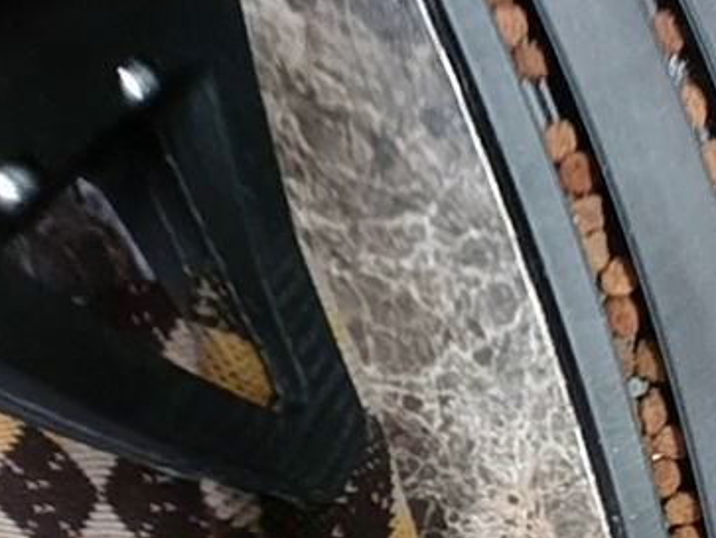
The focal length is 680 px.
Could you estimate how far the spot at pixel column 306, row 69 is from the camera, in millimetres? 124 millimetres
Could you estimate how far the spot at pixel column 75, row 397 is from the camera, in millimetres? 68 millimetres
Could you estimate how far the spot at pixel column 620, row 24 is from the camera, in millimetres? 118 millimetres
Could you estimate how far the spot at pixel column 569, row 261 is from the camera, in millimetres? 122 millimetres
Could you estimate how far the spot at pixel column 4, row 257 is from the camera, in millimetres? 61 millimetres
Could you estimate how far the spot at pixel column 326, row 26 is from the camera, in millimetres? 124 millimetres
